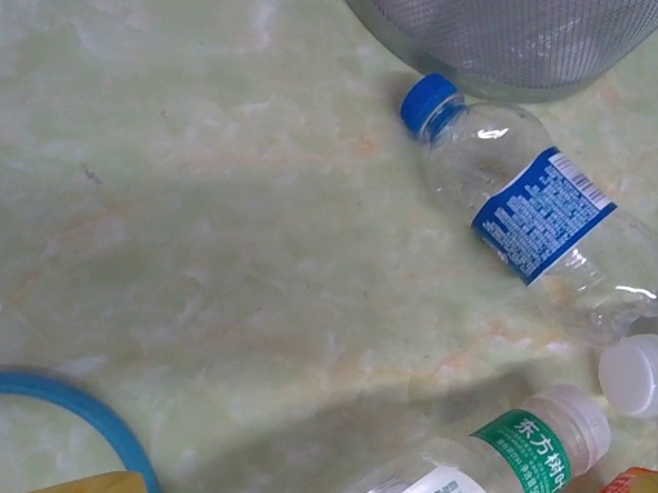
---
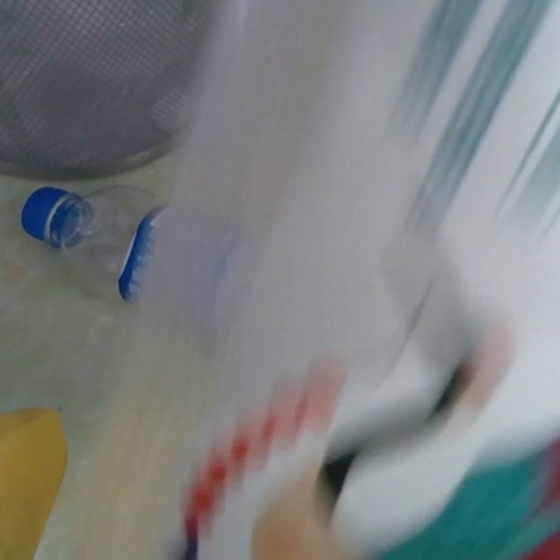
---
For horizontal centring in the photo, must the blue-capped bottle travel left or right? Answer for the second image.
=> right
